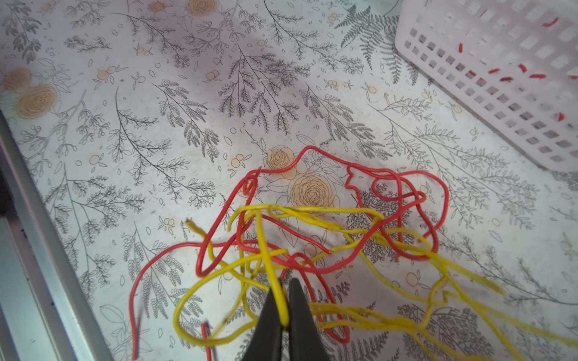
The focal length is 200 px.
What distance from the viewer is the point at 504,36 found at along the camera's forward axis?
14.0 cm

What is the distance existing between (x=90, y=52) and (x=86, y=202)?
0.166 m

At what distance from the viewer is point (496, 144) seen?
0.195 m

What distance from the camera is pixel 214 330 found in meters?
0.145

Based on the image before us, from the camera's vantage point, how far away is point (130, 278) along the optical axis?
0.510 ft

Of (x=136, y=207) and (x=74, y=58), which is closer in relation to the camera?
(x=136, y=207)

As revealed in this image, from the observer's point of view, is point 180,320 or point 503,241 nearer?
point 180,320

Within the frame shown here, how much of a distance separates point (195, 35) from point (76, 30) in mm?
139

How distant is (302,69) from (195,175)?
0.153 m

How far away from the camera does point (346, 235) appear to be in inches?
6.59

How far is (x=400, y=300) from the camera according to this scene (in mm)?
153

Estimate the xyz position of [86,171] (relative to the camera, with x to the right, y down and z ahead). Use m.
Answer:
(-0.180, -0.004, 0.182)

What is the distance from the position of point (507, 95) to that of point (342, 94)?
5.17 inches

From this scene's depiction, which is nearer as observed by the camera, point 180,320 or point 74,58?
point 180,320

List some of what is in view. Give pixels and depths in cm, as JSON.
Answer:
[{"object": "table", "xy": [187, 93], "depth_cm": 21.0}]

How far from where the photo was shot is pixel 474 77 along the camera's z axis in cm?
17.6

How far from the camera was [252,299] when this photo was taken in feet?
0.498

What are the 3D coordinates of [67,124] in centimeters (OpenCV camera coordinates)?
(-21.2, -4.7, 19.7)
